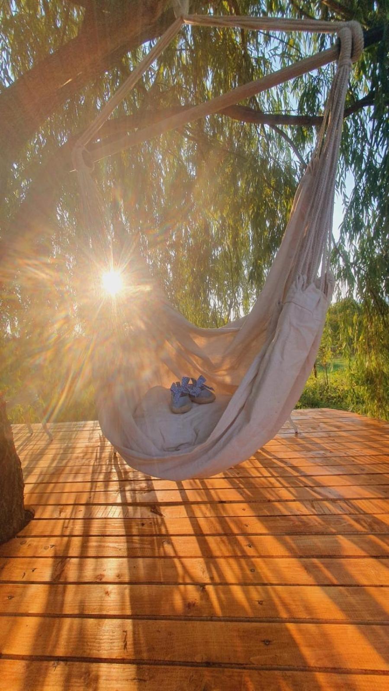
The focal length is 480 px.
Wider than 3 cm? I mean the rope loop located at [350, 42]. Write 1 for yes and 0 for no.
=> 1
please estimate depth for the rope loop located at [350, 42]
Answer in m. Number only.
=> 1.437
